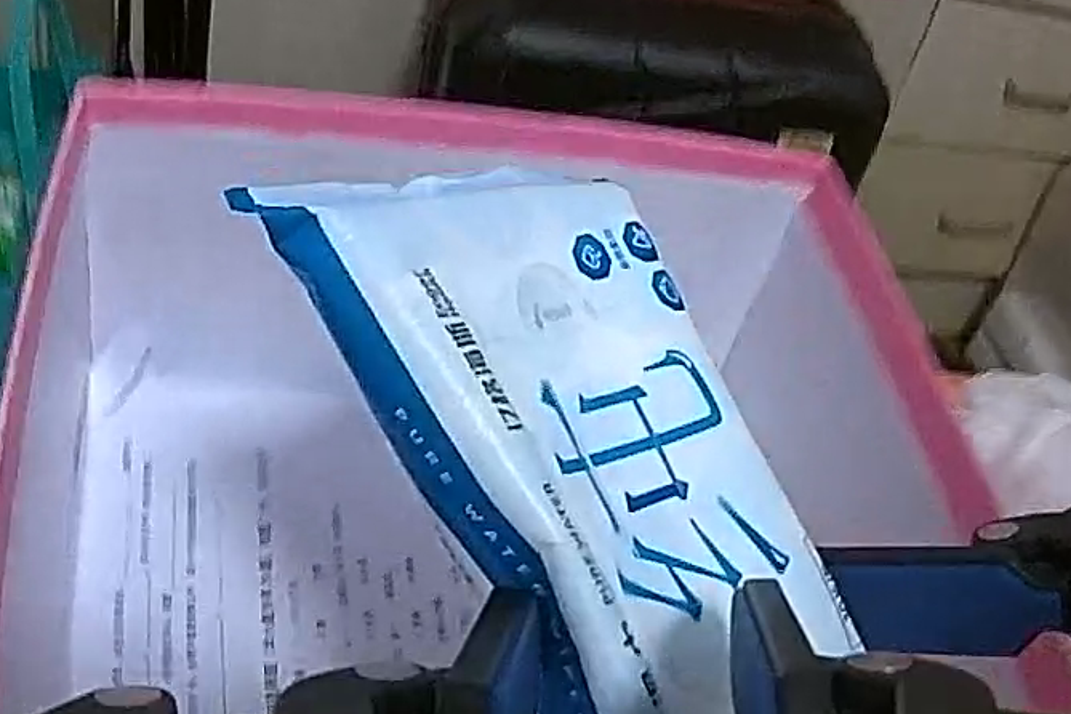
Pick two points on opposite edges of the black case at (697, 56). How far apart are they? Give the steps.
True span ≈ 36.7 cm
Endpoints: (428, 2), (887, 95)
Span in the image = √((887 − 428)² + (95 − 2)²) = 468 px
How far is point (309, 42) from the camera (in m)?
1.024
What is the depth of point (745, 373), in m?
0.369
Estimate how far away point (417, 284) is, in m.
0.160
